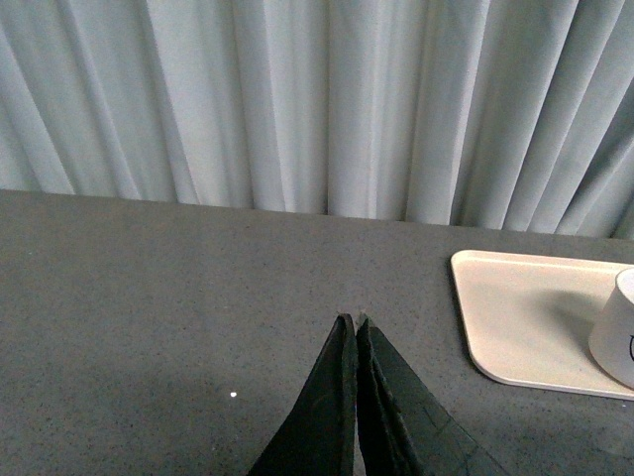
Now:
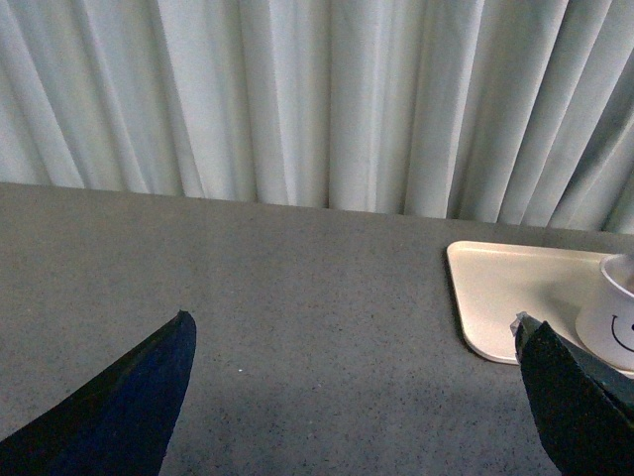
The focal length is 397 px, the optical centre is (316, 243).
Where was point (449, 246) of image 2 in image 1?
[453, 255]
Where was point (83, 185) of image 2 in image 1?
[73, 192]
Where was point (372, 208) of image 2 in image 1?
[373, 215]
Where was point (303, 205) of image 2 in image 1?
[301, 212]
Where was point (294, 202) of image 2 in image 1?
[292, 209]
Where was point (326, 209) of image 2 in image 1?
[325, 216]
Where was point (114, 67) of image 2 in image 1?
[102, 70]
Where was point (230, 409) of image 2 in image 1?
[221, 439]
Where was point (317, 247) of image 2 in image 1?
[315, 257]
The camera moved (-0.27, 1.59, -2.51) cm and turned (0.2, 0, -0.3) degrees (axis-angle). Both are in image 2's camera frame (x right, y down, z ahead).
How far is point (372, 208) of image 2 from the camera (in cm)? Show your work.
In image 1: (373, 215)
Lens distortion: small
With the camera's turn undone = (373, 215) rotated by (-0.2, 0, 0.3) degrees = (373, 217)
Disparity in y = 217 - 208 = 9 px, too small to triangulate
Depth ~ 70.9 cm
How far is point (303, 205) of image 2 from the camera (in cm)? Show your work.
In image 1: (301, 212)
Lens distortion: small
With the camera's turn undone = (301, 212) rotated by (-0.2, 0, 0.3) degrees = (301, 213)
Disparity in y = 213 - 205 = 8 px, too small to triangulate
Depth ~ 73.8 cm
